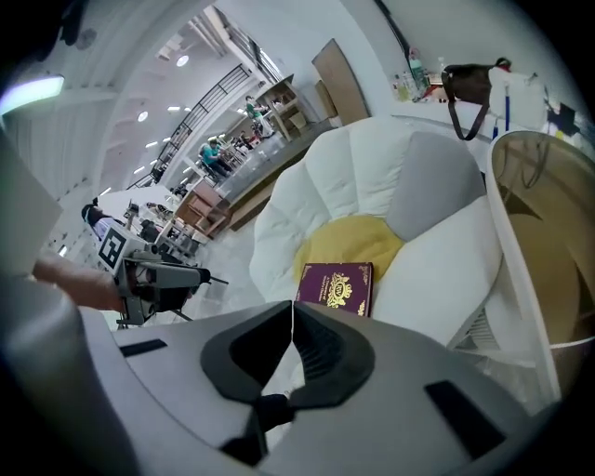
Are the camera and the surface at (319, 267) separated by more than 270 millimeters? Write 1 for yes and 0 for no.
1
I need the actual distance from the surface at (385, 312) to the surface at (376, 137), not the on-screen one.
549 millimeters
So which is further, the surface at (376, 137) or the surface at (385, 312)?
The surface at (376, 137)
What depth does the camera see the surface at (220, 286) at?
1255 millimeters
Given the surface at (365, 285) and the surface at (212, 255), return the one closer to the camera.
The surface at (365, 285)
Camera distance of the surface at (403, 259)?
328 millimeters
